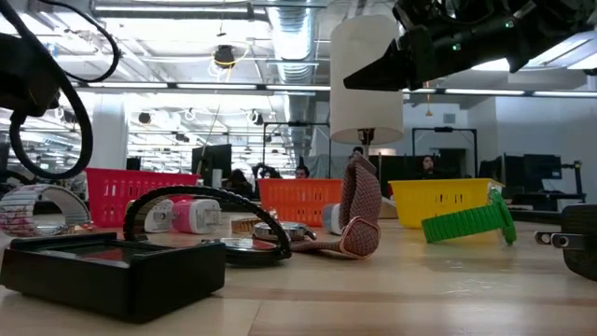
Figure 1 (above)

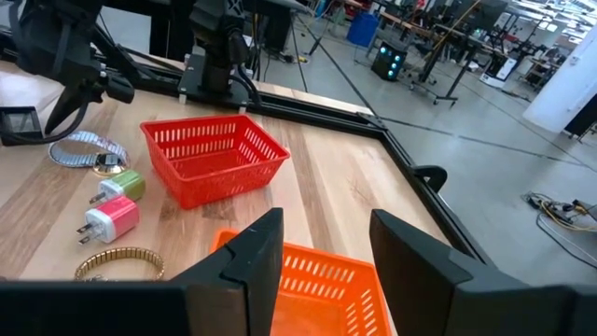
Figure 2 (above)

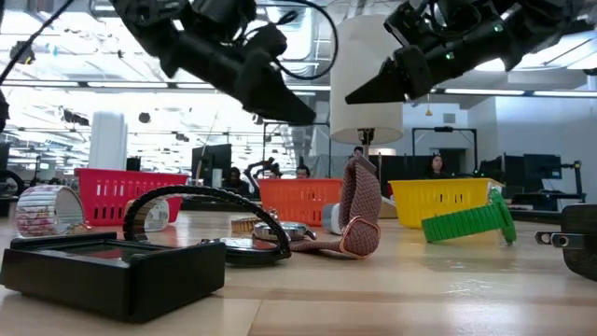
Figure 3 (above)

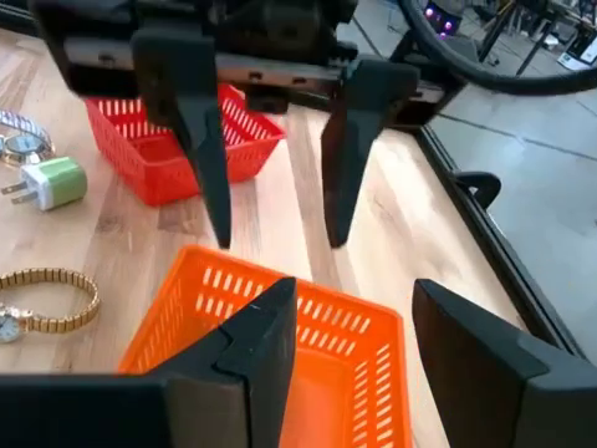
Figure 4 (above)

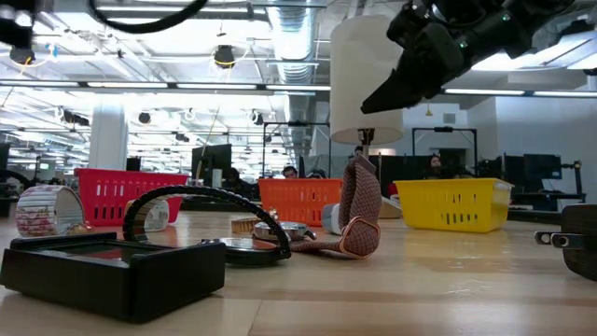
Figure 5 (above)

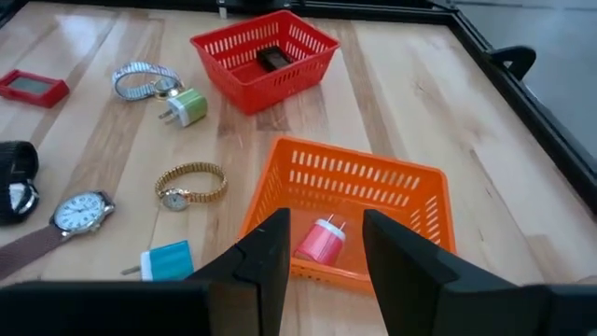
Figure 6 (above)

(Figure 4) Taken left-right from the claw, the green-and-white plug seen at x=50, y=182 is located 8 inches left.
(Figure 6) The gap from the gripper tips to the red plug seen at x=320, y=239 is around 5 inches.
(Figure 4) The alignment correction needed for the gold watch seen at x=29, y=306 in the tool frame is 8 inches left and 3 inches down.
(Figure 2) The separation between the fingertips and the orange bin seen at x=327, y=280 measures 8 inches.
